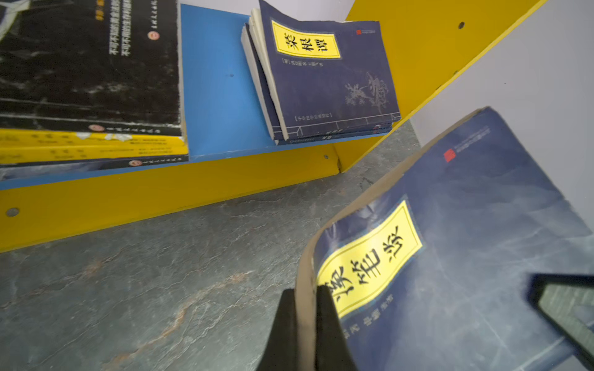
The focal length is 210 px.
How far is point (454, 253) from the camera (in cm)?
12.0
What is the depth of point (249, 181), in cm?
34.8
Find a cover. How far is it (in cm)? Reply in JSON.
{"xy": [89, 68], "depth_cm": 11.9}
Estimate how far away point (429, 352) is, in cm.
11.0
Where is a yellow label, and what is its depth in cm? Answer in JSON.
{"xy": [357, 272], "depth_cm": 10.2}
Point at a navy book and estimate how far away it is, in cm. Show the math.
Location: (324, 78)
Edge pixels: (316, 21), (329, 134)
Span in pixels = √((329 − 316)² + (134 − 21)²) = 114 px
True span ≈ 13.7 cm
Depth = focal length × true span ÷ span in pixels = 210 × 13.7 ÷ 114 = 25.2 cm
